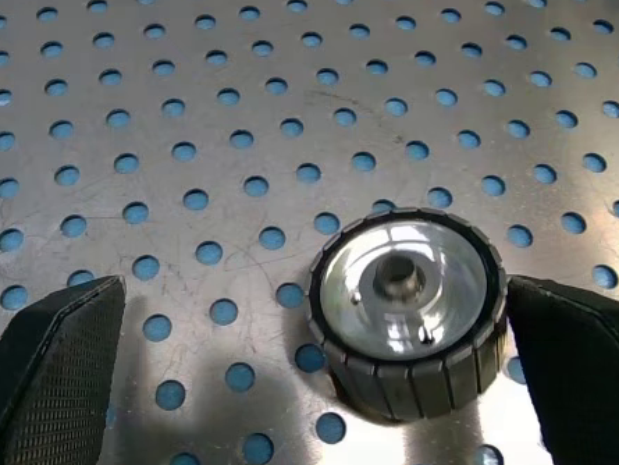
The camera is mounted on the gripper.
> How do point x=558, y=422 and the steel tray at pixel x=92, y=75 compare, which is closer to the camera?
point x=558, y=422
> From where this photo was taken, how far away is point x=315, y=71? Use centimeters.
16.7cm
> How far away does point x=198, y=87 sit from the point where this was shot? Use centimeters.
16.0cm
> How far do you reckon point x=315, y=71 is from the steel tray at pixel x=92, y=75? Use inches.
2.6in
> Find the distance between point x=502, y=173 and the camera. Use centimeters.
15.5cm
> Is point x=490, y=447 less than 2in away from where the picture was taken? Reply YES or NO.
NO
